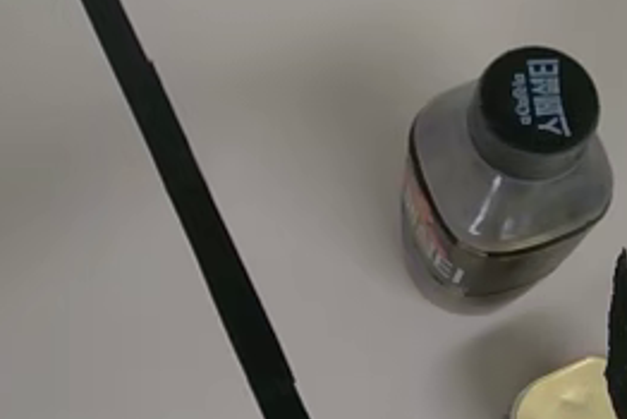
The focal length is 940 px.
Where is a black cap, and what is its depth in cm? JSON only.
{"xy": [534, 113], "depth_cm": 29.1}
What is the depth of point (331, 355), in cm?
43.0
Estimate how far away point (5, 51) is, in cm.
47.8
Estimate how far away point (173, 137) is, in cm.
46.4
